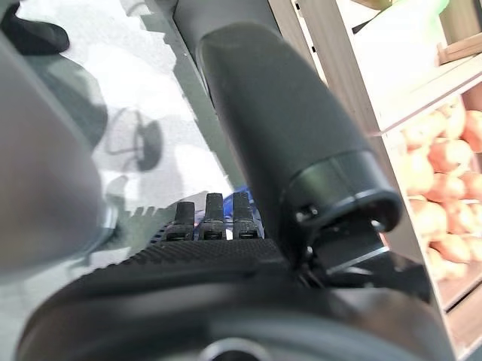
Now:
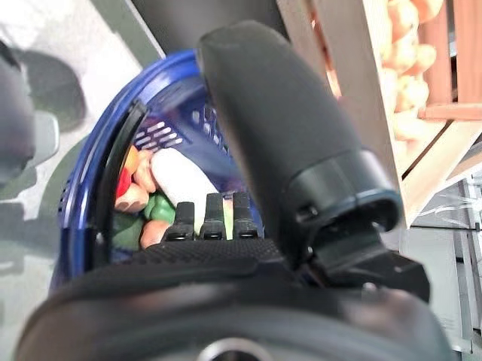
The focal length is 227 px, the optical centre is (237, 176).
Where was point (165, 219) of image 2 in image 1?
hidden
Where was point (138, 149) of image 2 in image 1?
hidden
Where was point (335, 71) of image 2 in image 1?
hidden
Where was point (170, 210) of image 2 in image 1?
hidden
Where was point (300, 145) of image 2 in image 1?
on the gripper
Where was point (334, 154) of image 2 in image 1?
on the gripper
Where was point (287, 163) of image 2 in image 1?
on the gripper
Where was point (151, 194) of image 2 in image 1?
hidden
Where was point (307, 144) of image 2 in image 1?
on the gripper
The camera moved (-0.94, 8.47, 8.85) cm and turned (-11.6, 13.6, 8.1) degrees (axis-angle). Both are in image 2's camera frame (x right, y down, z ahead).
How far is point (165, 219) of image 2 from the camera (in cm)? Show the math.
Same point in image 1: hidden, so can't triangulate
Depth ≈ 44.9 cm
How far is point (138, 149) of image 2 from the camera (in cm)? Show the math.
Same point in image 1: hidden, so can't triangulate
Depth ≈ 46.2 cm
